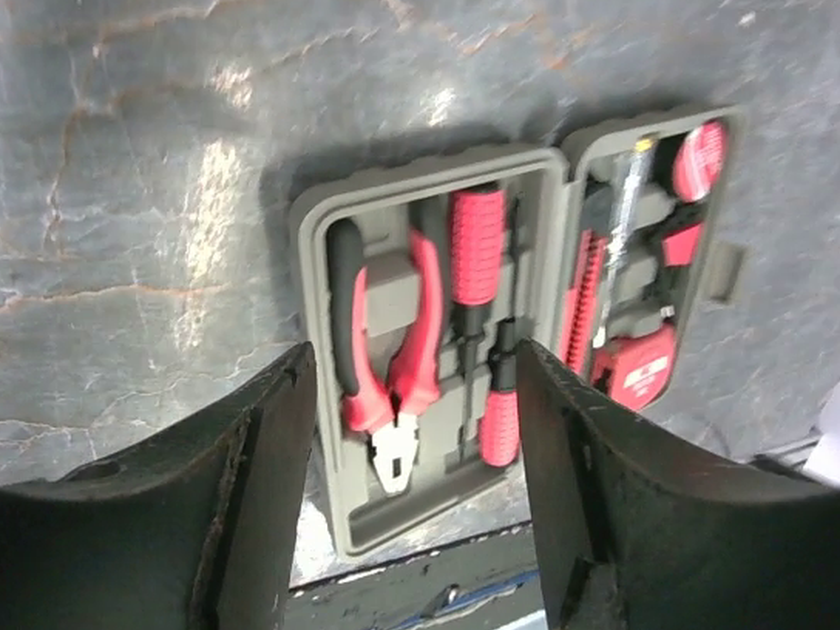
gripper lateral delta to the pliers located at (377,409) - Left by 2 centimetres.
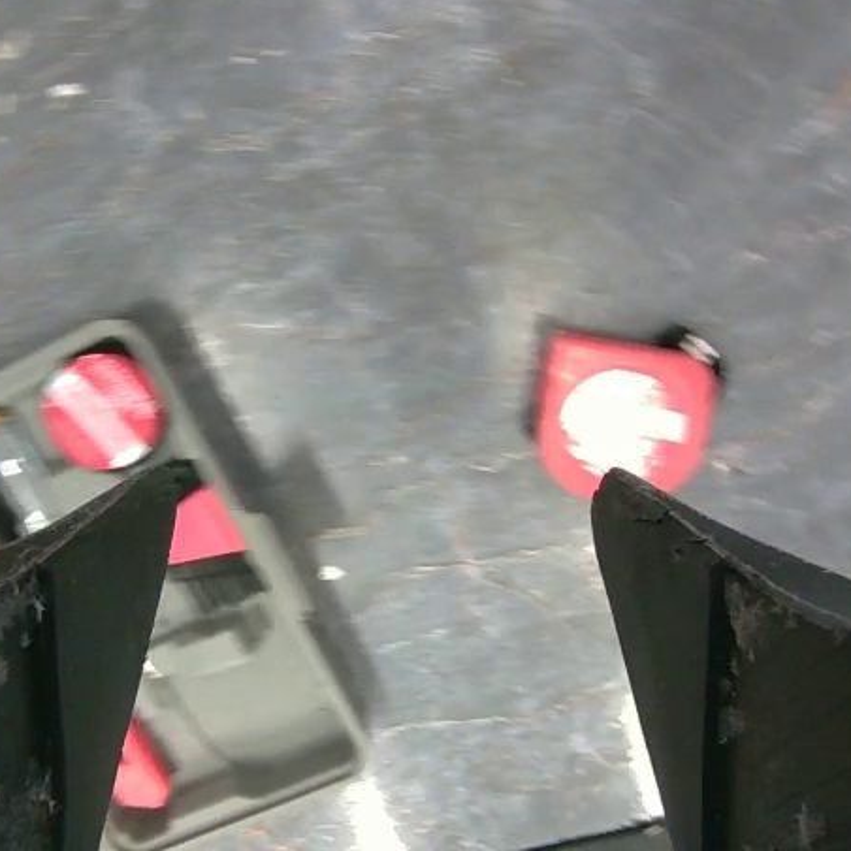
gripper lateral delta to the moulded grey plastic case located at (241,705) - Left by 6 centimetres.
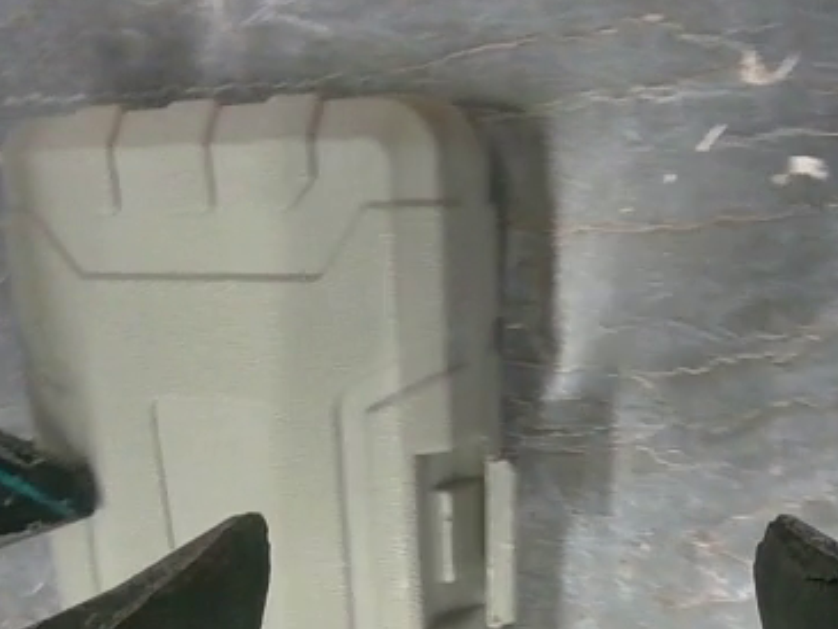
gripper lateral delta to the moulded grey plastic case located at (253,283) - Left by 6 centimetres.
